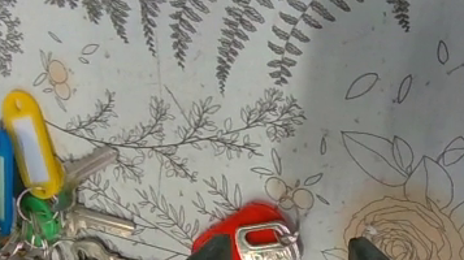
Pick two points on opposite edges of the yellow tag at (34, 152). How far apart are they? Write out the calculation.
True size ≈ 4.8 cm
Edges: (12, 91), (50, 196)
Size in pixels = √((50 - 12)² + (196 - 91)²) = 112 px
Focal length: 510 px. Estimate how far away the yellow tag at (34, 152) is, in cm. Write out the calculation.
Depth = focal length · true size / size in pixels = 510 · 4.8 / 112 = 21.9 cm
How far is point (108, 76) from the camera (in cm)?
19.7
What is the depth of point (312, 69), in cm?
16.2
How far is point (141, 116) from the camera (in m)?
0.197
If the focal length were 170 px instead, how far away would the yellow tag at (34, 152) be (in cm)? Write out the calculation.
Depth = focal length · true size / size in pixels = 170 · 4.8 / 112 = 7.3 cm
